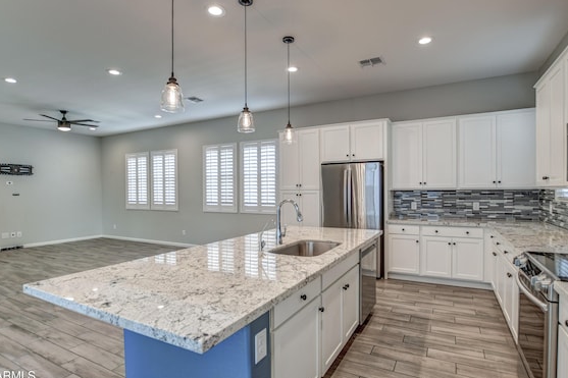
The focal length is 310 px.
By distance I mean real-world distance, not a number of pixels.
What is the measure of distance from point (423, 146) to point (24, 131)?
890 centimetres

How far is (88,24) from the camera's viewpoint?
9.46ft

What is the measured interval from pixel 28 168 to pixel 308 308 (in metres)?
8.57

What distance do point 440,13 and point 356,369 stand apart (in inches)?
121

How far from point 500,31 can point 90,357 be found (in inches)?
190

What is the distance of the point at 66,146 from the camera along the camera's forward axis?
834cm

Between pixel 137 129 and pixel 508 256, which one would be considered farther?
pixel 137 129

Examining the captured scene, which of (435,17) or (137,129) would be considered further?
(137,129)

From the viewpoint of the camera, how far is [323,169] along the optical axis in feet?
16.3

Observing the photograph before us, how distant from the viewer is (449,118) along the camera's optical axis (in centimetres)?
428

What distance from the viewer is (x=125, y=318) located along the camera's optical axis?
1212 mm

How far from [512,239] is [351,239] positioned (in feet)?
4.57

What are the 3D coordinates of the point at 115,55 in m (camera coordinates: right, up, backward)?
(-1.95, 1.55, -3.56)

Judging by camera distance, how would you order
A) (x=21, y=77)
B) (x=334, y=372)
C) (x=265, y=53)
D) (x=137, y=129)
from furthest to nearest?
(x=137, y=129)
(x=21, y=77)
(x=265, y=53)
(x=334, y=372)

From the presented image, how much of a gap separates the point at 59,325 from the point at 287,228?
2.56 meters

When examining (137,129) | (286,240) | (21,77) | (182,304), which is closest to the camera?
(182,304)

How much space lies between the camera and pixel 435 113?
15.3 ft

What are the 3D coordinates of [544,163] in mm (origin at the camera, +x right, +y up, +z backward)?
(2585, 254, -3010)

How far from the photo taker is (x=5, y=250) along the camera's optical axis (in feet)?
23.7

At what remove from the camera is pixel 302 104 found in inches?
227

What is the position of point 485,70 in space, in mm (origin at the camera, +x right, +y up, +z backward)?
(2710, 1588, -4033)

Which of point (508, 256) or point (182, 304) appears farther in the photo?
point (508, 256)

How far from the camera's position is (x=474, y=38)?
3115 millimetres
